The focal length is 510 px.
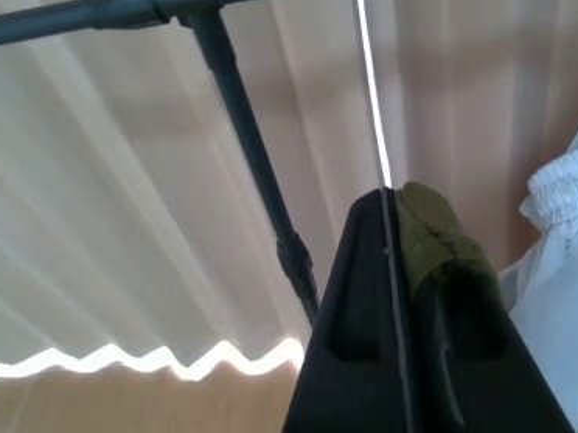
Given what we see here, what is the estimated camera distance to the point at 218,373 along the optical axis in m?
1.464

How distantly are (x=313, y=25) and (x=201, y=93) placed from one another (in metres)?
0.203

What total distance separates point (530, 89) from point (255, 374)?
1071mm

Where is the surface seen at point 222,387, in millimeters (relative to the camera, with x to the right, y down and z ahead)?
(-182, 480, 1437)

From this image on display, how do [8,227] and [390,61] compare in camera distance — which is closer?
[390,61]

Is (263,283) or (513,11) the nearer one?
(513,11)

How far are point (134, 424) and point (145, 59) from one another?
42.73 inches

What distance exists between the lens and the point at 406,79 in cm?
71.6

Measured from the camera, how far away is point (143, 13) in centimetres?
34.1

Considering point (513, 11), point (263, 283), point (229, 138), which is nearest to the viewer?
point (513, 11)

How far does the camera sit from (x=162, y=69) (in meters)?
0.751

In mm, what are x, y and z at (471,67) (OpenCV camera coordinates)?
(256, -210, 688)

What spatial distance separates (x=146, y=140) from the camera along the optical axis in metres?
0.858

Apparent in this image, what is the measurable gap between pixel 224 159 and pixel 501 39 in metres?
0.470

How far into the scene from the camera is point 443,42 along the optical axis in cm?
66.7

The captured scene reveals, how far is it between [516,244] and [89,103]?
31.39 inches

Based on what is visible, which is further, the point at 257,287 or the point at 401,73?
the point at 257,287

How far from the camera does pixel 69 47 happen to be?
0.742 m

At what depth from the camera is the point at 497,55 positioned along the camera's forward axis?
0.670m

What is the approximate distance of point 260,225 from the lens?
3.266ft

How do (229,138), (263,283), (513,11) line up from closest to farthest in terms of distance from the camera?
(513,11) → (229,138) → (263,283)

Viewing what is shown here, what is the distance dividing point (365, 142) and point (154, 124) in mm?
333

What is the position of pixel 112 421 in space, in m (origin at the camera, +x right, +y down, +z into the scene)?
(-0.494, 0.582, 1.487)
